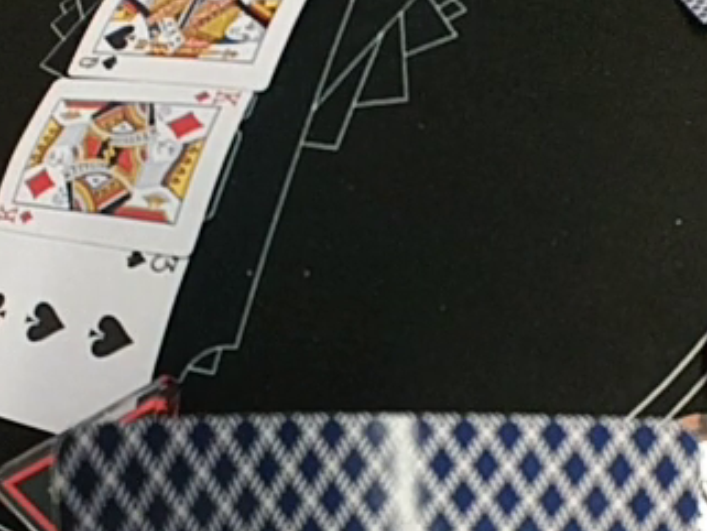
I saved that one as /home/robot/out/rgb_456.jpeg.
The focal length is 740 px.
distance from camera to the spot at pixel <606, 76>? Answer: Around 8.3 inches.
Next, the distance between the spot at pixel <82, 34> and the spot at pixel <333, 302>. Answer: Around 6.2 inches.
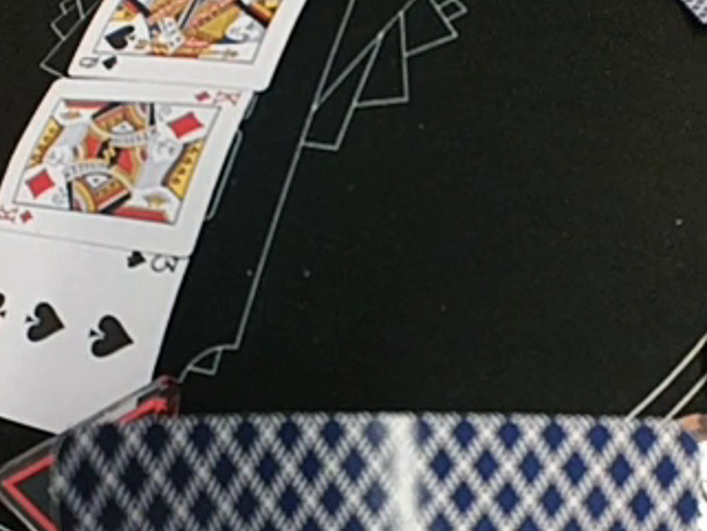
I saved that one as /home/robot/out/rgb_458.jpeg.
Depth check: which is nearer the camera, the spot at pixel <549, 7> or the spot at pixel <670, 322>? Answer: The spot at pixel <670, 322>.
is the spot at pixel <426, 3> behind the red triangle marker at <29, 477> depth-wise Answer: Yep.
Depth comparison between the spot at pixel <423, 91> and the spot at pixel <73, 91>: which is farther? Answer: The spot at pixel <73, 91>.
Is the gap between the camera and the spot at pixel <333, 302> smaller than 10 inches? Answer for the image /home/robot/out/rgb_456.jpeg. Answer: Yep.
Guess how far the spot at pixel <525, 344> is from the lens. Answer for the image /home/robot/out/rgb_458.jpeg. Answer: Around 7.3 inches.
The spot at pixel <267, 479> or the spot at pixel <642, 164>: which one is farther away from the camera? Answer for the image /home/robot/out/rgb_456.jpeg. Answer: The spot at pixel <642, 164>.
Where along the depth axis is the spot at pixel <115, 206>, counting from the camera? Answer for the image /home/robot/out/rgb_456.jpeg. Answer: Around 9.0 inches.
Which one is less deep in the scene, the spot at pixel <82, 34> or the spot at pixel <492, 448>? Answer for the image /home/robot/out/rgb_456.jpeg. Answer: The spot at pixel <492, 448>.
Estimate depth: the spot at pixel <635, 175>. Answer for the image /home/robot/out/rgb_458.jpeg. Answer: Around 7.7 inches.
